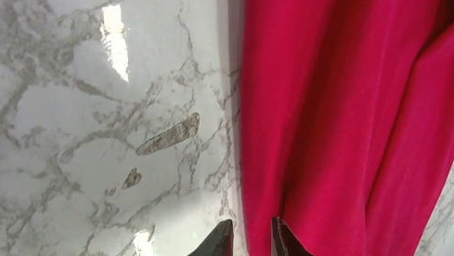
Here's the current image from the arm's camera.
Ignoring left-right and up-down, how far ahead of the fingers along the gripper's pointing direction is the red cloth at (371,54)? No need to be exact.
Around 0.06 m forward.
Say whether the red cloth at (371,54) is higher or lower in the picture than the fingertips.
In the picture, the red cloth at (371,54) appears higher than the fingertips.
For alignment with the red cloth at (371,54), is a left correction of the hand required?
No
